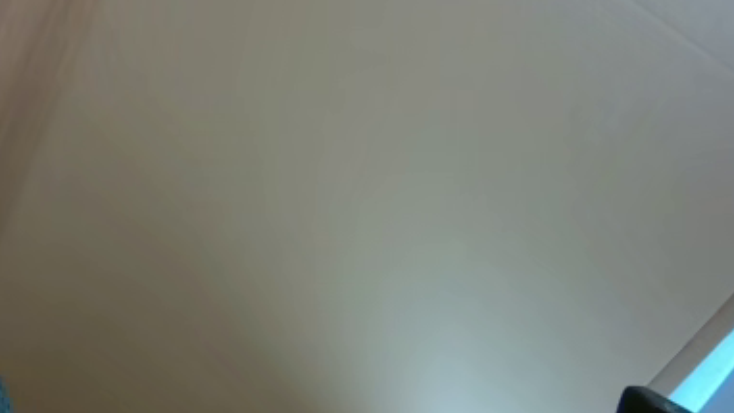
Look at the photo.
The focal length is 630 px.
Distance to point x=396, y=381 exceeds distance to point x=433, y=120 by how much in cm? The gap is 12.0 centimeters.
Distance to point x=529, y=214 exceeds distance to point x=156, y=106 by how much in cm? The gap is 8.8 centimeters.
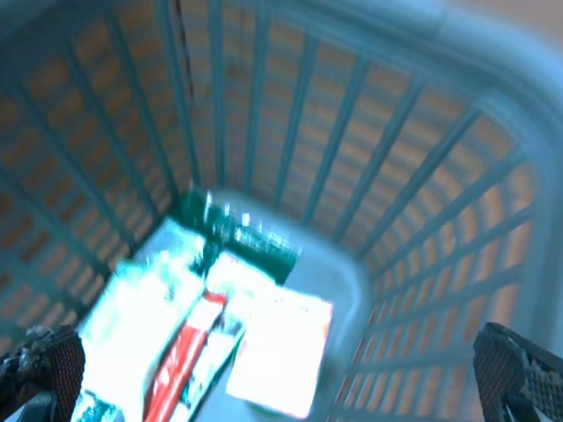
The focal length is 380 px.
Distance to point x=35, y=155 exceeds distance to point x=515, y=279 by how much in cm? The gap is 6.1 centimeters.
Distance to point x=127, y=80 exceeds distance to point x=507, y=54 by how much in cm? The gap is 7.8 centimeters.
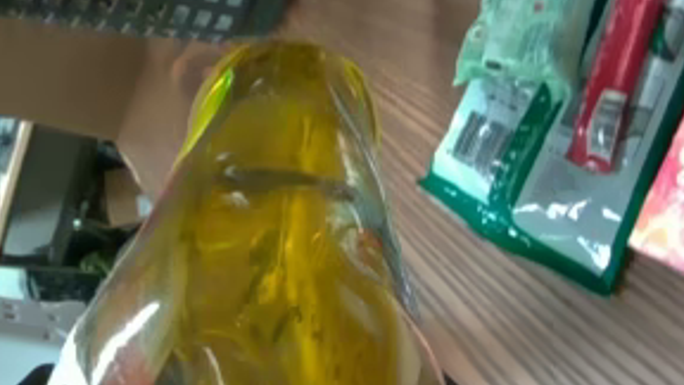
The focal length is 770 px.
Distance to point x=34, y=169 exceeds distance to point x=445, y=32 by how much in cm? The gap is 208.0 centimeters.
Distance to point x=150, y=27 exceeds distance to point x=609, y=67 by how much in cm? The gap is 25.4 centimeters.
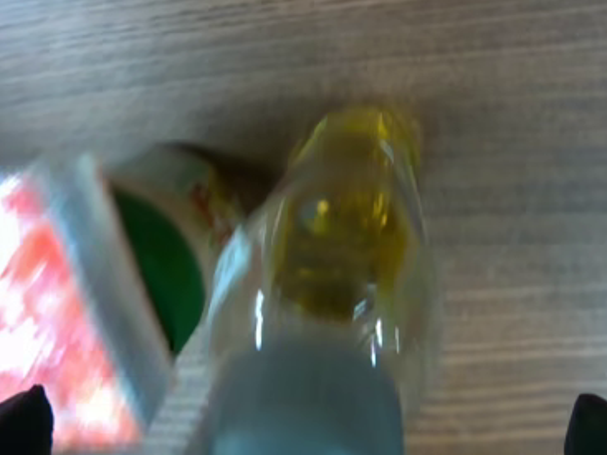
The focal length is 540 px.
Distance to point x=435, y=333 exceeds distance to point x=129, y=212 by how much in cm? The gap is 7.8 centimeters.
